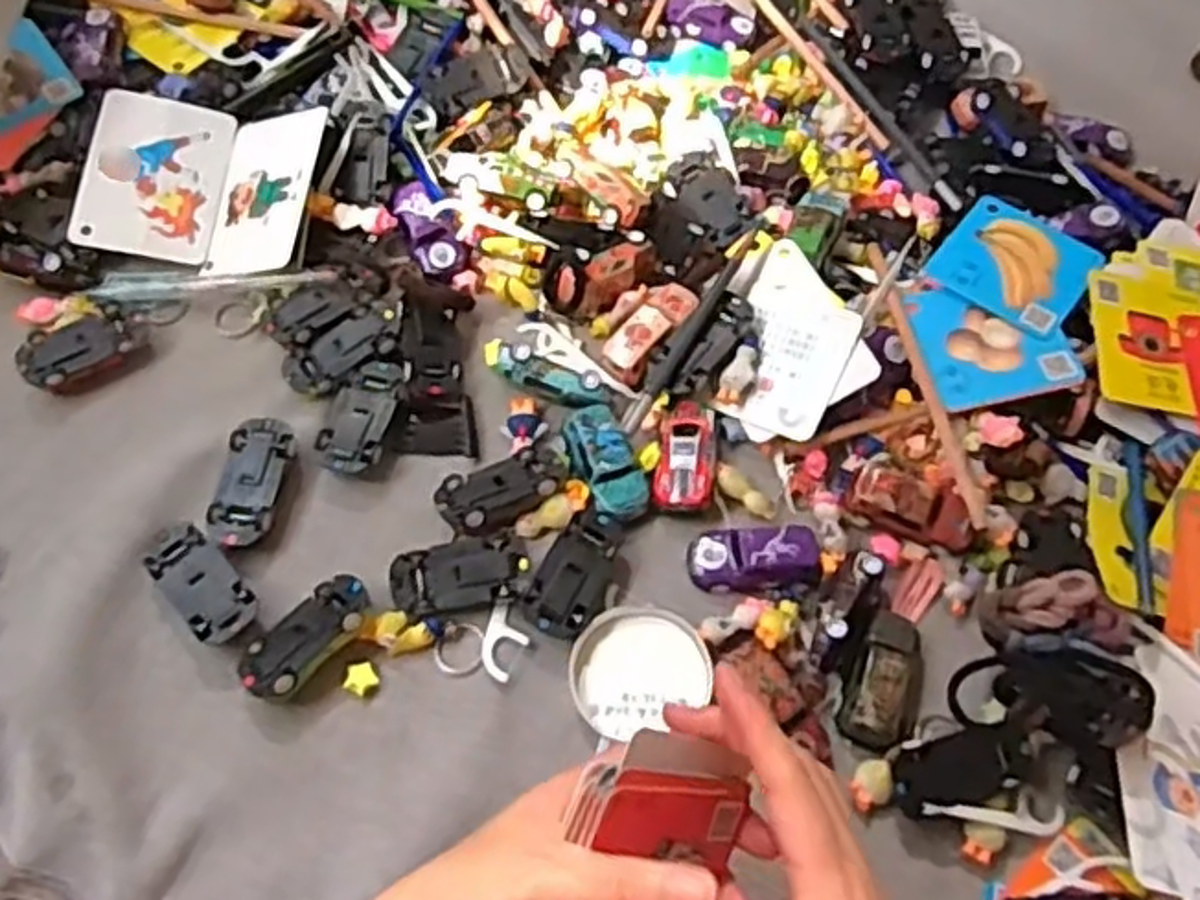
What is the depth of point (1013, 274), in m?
0.585
